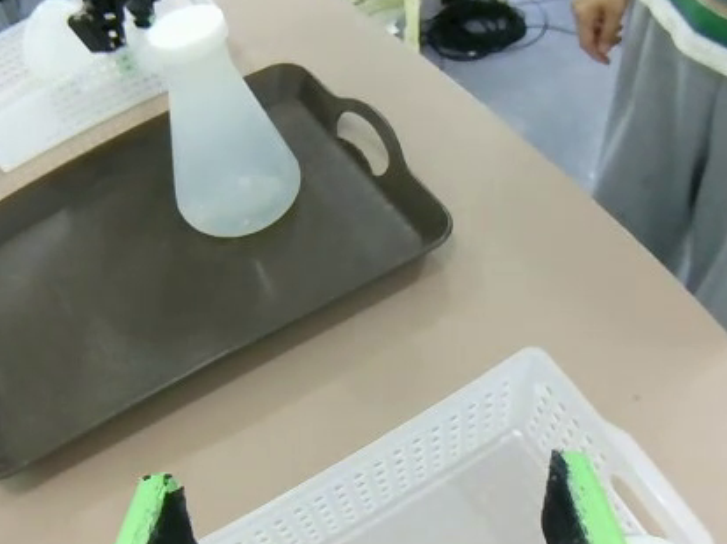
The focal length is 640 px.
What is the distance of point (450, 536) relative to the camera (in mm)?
347

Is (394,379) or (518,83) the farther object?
(518,83)

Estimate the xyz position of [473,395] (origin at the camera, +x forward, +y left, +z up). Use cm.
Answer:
(32.9, -5.8, -6.5)

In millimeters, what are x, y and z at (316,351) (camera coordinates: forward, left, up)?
(435, 32, -55)

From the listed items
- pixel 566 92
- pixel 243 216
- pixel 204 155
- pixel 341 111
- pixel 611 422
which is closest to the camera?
pixel 611 422

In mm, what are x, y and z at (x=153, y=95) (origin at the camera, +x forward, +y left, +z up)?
(644, 224, 193)

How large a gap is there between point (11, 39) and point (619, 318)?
0.742 metres

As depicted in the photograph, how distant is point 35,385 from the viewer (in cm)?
43.8

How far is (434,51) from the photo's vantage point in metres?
2.080

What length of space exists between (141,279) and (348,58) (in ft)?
1.043

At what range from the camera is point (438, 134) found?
554 millimetres

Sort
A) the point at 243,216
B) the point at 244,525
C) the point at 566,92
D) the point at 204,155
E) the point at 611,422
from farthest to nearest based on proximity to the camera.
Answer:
1. the point at 566,92
2. the point at 243,216
3. the point at 204,155
4. the point at 611,422
5. the point at 244,525

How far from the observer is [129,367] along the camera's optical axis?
1.438 feet

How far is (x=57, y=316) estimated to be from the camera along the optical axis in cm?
47.6

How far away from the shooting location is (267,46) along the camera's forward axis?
0.674 metres

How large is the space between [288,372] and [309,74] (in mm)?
302

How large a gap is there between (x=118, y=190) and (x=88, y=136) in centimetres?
11.3

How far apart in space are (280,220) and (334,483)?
25.1 cm

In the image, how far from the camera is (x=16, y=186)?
58.9 cm

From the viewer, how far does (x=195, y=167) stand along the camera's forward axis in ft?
1.488

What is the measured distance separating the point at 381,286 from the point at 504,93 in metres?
1.656

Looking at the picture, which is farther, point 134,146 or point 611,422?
point 134,146

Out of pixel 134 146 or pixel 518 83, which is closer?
pixel 134 146
